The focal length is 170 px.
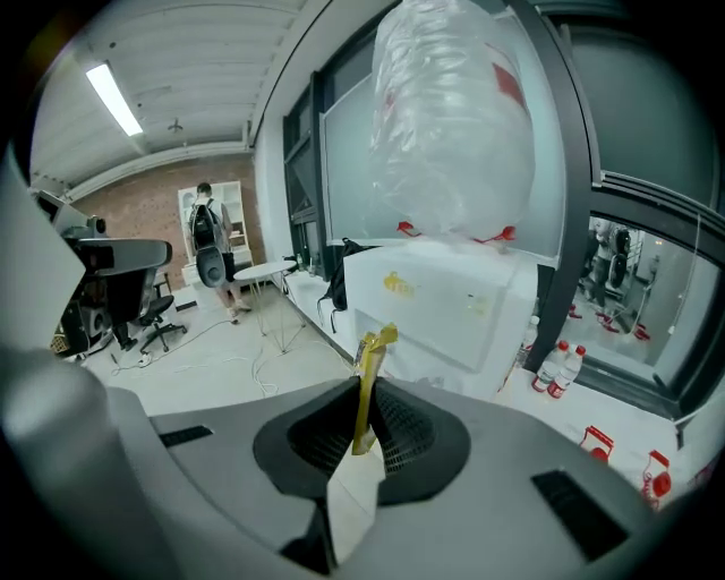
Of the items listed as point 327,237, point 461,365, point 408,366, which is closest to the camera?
point 461,365

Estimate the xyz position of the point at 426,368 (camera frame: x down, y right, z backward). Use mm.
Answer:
(125, 101, -250)

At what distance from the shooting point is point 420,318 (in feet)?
0.754

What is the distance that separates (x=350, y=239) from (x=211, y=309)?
2.546 m

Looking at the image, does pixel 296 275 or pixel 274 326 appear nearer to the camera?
pixel 274 326

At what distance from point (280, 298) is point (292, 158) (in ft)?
6.753

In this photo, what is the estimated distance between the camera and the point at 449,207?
0.192m

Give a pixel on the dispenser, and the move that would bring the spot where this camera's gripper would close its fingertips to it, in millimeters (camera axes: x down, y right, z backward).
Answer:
(446, 307), offset (-32, 109, -90)

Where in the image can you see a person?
(207, 245)

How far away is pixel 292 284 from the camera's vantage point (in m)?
1.904

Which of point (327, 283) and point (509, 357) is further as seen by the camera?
point (327, 283)

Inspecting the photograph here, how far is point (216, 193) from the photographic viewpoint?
2.252m

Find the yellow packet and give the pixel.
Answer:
[367,380]

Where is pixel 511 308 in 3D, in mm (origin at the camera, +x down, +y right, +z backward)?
(19, 153, -143)

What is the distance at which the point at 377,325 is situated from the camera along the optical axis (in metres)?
0.317

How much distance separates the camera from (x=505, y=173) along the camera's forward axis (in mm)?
140

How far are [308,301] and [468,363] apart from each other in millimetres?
1564

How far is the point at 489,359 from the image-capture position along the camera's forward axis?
16.8cm

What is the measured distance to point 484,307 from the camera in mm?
164

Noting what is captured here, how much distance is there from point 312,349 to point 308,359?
126 millimetres
